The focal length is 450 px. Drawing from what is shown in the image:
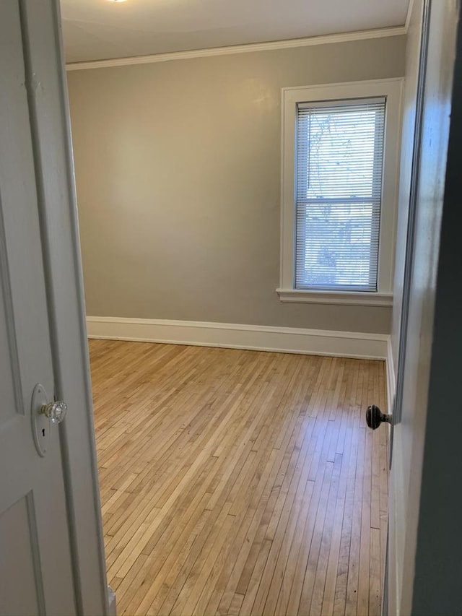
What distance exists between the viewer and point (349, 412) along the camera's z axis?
3146 millimetres

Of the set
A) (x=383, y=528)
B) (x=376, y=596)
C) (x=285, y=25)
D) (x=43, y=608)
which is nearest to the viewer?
(x=43, y=608)

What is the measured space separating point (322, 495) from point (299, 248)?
2468 millimetres

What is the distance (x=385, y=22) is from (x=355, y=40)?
10.7 inches

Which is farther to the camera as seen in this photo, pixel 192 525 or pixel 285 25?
pixel 285 25

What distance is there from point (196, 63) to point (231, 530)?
3.83m

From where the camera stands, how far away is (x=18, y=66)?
961mm

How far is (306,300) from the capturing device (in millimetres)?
4234

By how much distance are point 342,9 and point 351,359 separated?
2.81m

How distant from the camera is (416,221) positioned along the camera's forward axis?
2.70ft

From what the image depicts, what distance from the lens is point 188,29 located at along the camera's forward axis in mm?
3559

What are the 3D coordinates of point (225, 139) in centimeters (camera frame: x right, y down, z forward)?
(-5, -155, 414)

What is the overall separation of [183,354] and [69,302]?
3.28 m

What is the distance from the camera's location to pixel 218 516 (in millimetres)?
2092

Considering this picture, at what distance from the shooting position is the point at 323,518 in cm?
206

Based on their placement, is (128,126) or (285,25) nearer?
(285,25)

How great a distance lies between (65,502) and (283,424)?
6.45ft

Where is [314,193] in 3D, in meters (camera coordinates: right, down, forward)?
(0.75, -1.04, 4.06)

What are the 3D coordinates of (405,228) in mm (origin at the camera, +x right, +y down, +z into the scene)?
(971, -442, 2506)

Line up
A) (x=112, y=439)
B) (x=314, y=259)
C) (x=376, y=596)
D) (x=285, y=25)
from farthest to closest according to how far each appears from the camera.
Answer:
(x=314, y=259) → (x=285, y=25) → (x=112, y=439) → (x=376, y=596)

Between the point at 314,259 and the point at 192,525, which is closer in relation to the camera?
the point at 192,525

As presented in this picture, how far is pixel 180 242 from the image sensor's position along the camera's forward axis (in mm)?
4500

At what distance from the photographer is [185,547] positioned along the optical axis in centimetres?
190
